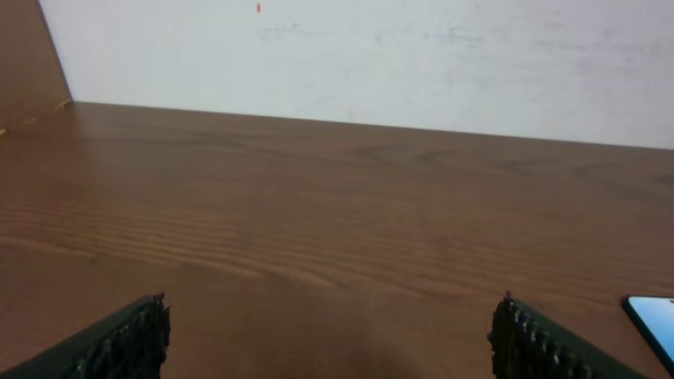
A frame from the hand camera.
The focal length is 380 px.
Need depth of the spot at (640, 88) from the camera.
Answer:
About 54.0 centimetres.
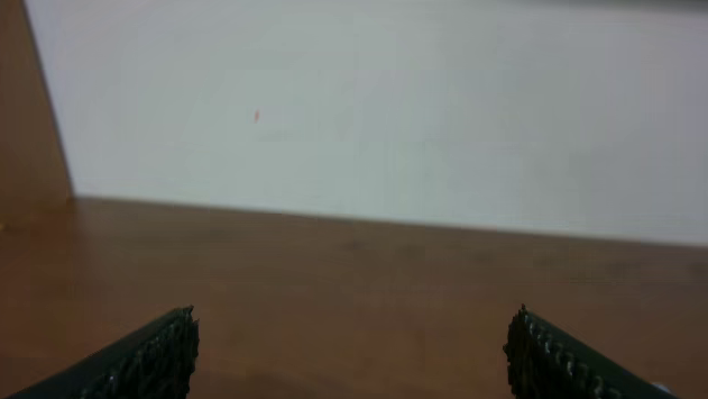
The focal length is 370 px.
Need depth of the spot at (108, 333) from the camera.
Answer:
About 36.2 centimetres.
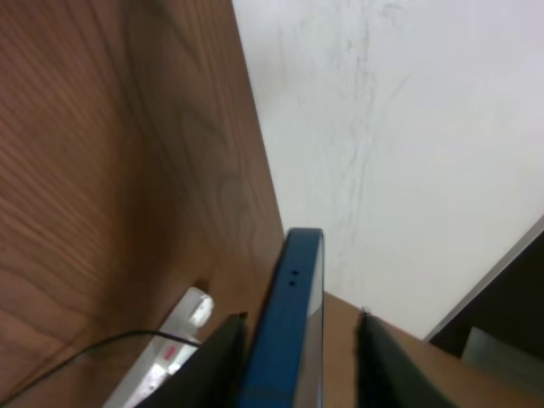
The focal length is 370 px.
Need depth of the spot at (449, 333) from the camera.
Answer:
About 83.4 centimetres.
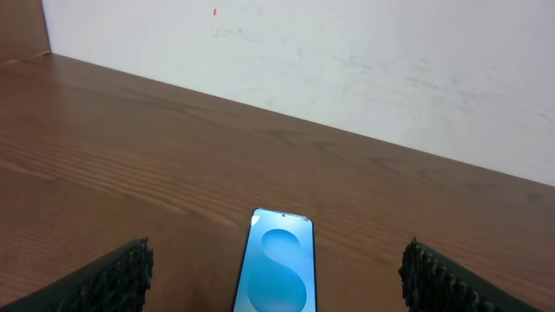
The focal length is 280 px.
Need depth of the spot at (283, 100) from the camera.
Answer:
About 59.2 centimetres.
